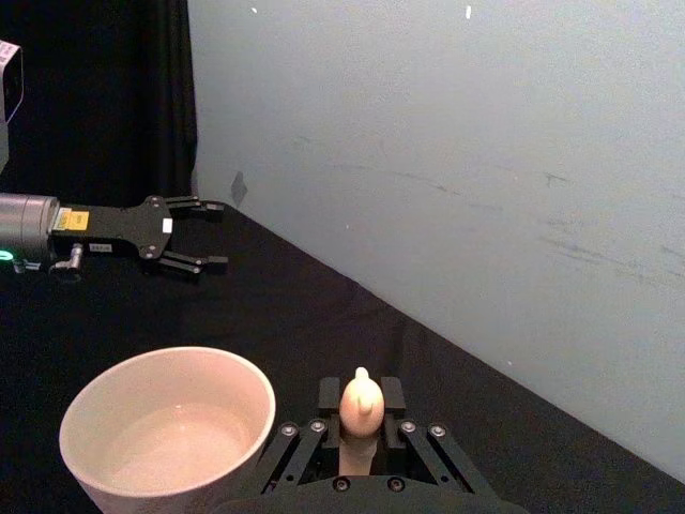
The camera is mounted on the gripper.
Which object, point (133,44) or the cup at pixel (204,377), has more distance to the camera? Answer in a sentence.
Answer: I think point (133,44).
Which object, point (187,358) or point (483,156), has more distance to the camera? Answer in a sentence.
Answer: I think point (483,156).
Which object, point (105,152) or point (137,392), has more distance to the camera? Answer in a sentence.
Answer: I think point (105,152).
Could you estimate how far point (632,392) is from the camera? A rough figure will do. Tell me briefly.
Answer: About 38 cm from the camera.
How far is point (133,44) from the cup at pixel (204,377)? A rough figure will do. Answer in a sentence.
Answer: It comes to 83 cm.
How far away from the viewer does point (591,297) sit? A rough figure will do. Tell me briefly.
Answer: 39 cm or so.
Please give distance of point (591,297) from point (187,358). A rough figure will do. Answer in a sentence.
Answer: They're about 36 cm apart.
